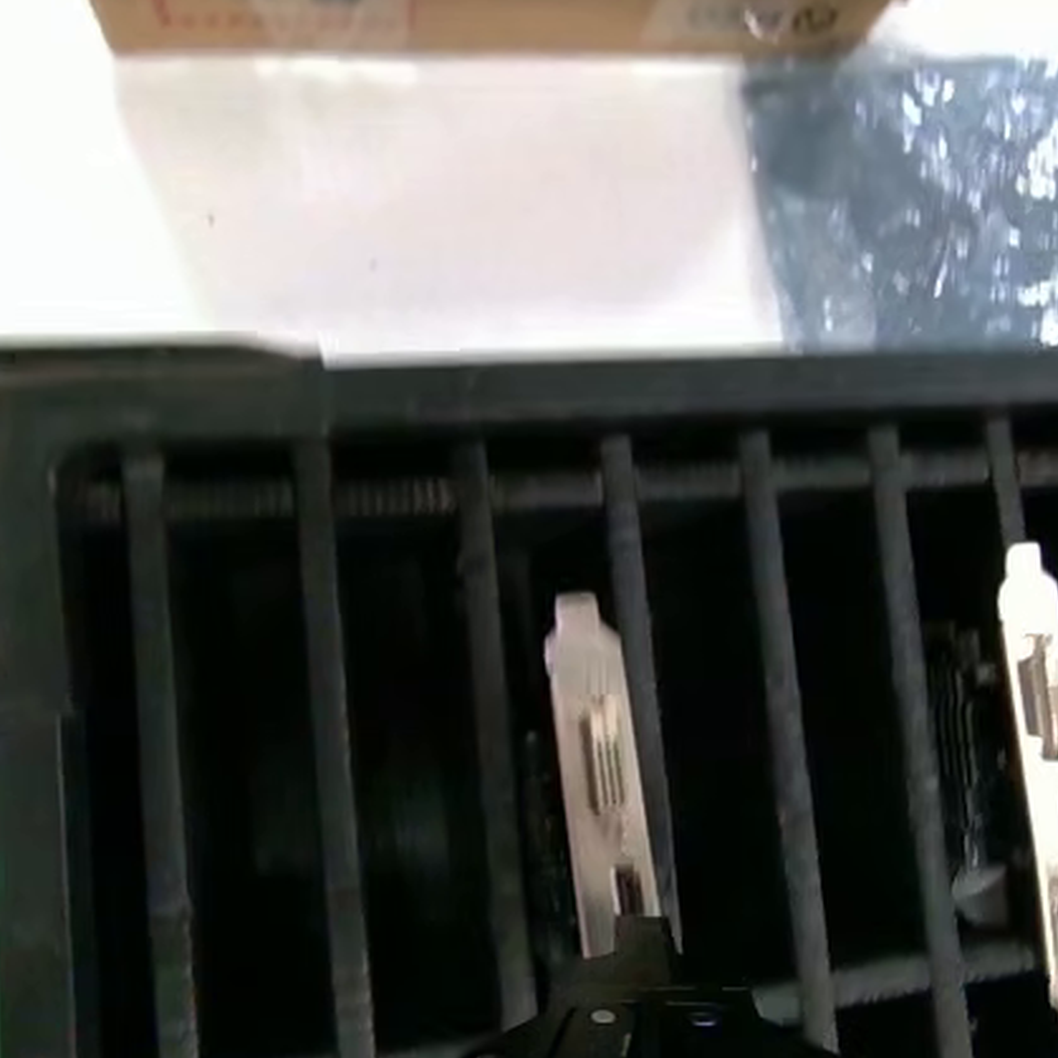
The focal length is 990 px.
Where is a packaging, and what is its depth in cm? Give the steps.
Pixel: (751, 11)
Opposite edges: (97, 11), (882, 11)
Size in the image = 882 - 97 = 785 px
Real size: about 28.8 cm
Distance from the camera = focal length * real size / size in the image = 990 * 28.8 / 785 = 36.3 cm
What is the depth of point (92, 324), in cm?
34.1
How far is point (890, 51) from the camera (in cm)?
41.3
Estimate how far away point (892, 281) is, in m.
0.401
